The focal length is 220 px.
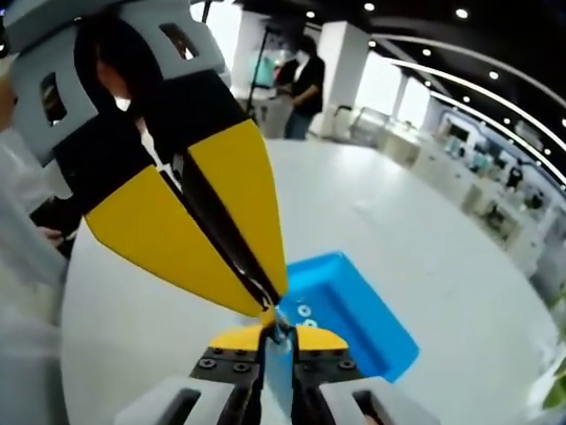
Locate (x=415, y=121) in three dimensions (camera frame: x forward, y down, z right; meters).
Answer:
(4.020, -2.014, 2.952)

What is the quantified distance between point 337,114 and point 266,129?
1.328 m

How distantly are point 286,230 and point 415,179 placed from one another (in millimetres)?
760

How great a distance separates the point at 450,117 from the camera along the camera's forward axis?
11.082 ft

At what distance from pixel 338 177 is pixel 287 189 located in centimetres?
20.7

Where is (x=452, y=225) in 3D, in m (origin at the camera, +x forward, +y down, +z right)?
(0.575, 0.039, 0.555)

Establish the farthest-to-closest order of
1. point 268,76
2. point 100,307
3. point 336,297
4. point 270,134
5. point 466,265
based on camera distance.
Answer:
point 270,134, point 268,76, point 466,265, point 336,297, point 100,307

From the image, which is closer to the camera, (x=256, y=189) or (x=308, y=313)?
(x=256, y=189)

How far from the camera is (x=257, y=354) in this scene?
7.6 centimetres

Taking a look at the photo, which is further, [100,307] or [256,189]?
[100,307]

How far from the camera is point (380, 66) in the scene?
10.964 feet

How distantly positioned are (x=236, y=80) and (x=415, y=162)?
2677mm

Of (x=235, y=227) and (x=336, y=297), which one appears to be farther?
(x=336, y=297)

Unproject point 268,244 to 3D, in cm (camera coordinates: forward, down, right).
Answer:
(6.4, 0.9, -0.4)

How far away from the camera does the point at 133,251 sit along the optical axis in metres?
0.046

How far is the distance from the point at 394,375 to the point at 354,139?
276.8cm

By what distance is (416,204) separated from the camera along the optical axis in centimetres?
62.4

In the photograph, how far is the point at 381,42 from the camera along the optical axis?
297.9 centimetres

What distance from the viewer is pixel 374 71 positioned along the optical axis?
3376 mm

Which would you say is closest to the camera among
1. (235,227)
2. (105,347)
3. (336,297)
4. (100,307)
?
(235,227)

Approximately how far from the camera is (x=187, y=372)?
168 millimetres

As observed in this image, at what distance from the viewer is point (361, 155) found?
0.904 m

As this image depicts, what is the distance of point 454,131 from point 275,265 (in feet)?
14.449
